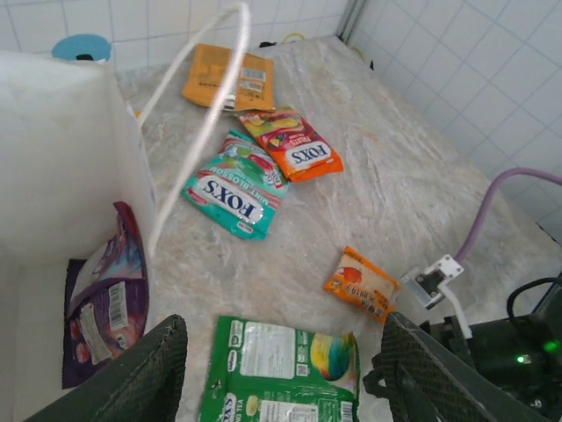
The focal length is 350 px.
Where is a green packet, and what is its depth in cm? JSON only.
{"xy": [272, 373], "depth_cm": 36.5}
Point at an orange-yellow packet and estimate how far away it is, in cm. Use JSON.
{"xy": [360, 283], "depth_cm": 46.8}
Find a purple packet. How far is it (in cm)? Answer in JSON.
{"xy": [106, 289], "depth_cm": 28.5}
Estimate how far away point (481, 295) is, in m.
0.531
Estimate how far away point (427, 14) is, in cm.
74.2
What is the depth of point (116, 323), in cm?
27.2
